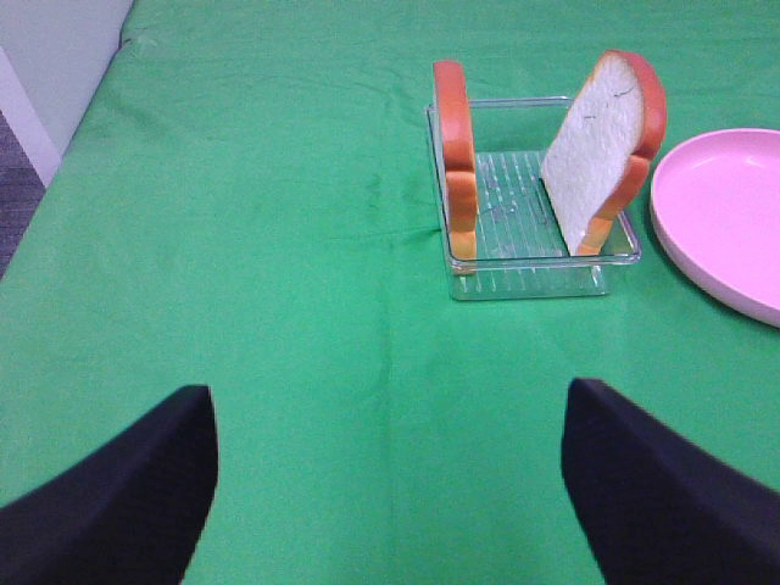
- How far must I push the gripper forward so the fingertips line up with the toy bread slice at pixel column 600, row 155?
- 32.6 cm in the pointing direction.
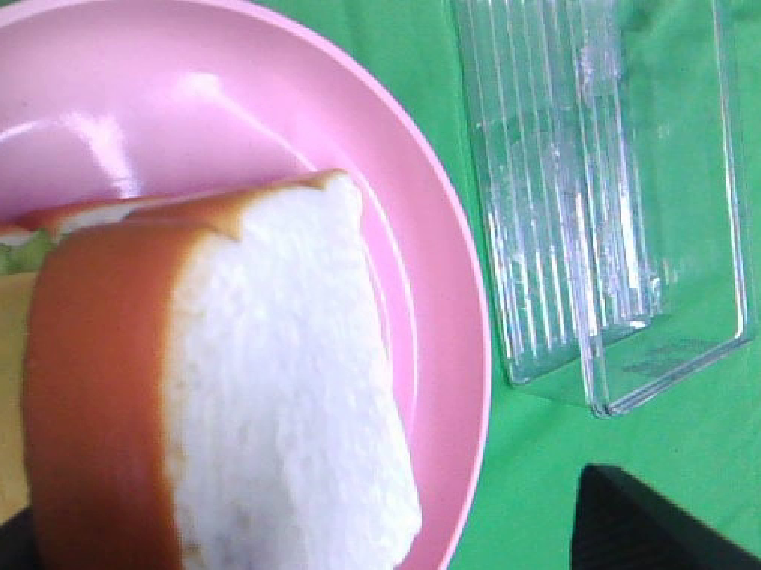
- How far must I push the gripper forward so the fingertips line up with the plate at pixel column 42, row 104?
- 9.5 cm in the pointing direction.
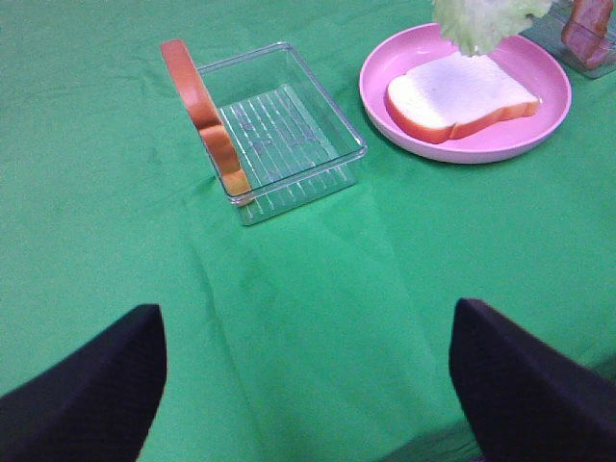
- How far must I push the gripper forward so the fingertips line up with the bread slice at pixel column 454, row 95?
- 39.7 cm in the pointing direction.
